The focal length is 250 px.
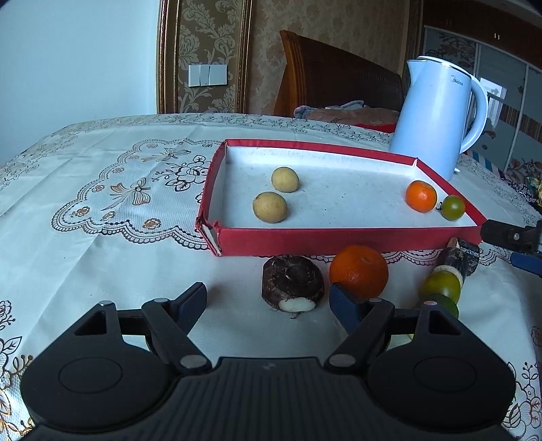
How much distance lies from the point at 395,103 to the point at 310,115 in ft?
5.035

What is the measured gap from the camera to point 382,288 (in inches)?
6.41

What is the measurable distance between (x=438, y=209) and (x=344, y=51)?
1.536 m

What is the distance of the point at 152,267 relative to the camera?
179mm

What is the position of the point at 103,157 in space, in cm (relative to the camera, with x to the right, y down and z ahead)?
(-27.8, -11.5, 35.1)

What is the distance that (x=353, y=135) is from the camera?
57.0 cm

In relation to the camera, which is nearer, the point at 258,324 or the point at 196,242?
the point at 258,324

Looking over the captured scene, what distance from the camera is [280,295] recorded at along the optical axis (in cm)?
14.9

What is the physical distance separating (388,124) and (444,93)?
1151 millimetres

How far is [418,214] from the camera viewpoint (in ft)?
0.909

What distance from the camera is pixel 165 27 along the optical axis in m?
0.629

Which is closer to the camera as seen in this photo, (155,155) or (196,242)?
(196,242)

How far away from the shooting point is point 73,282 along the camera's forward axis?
0.497 ft

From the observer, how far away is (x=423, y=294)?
0.523ft

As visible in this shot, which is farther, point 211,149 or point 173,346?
point 211,149

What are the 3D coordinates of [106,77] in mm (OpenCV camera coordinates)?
(-576, -529, 652)

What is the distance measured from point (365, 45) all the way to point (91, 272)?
217.1 cm

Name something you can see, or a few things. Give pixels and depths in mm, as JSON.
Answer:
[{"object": "tablecloth", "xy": [102, 237], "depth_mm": 196}]
